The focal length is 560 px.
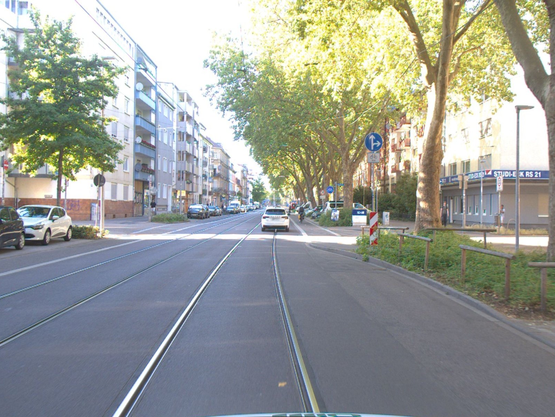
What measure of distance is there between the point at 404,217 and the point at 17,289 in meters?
51.9

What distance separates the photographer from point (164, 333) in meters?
6.80

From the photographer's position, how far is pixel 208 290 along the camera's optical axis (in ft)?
34.0

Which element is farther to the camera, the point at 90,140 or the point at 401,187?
the point at 401,187

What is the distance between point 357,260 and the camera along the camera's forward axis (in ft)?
57.0

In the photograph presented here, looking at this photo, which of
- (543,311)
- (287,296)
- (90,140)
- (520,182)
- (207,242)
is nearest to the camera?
(543,311)

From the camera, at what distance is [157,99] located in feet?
227

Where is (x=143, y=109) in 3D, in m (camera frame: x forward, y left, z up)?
(66.33, 15.83, 11.05)

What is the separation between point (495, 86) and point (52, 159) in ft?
73.8

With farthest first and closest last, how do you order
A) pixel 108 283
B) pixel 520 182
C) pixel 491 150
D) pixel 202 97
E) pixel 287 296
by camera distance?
1. pixel 202 97
2. pixel 491 150
3. pixel 520 182
4. pixel 108 283
5. pixel 287 296

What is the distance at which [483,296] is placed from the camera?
32.3 feet

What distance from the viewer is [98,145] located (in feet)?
86.5

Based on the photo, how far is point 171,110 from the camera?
78.6 metres

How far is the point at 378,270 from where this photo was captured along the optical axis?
14446mm

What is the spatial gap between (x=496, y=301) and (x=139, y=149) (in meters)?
53.7

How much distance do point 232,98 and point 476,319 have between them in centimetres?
4328

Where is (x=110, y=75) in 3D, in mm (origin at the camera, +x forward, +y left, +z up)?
(27545, 8168, 6214)

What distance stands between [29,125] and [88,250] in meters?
9.48

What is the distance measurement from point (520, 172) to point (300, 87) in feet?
95.3

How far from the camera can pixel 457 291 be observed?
10615 mm

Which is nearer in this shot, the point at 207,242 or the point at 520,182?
the point at 520,182

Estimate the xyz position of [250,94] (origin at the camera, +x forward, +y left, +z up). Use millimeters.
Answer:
(42797, 2032, 8285)

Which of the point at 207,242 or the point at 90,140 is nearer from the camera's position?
the point at 207,242
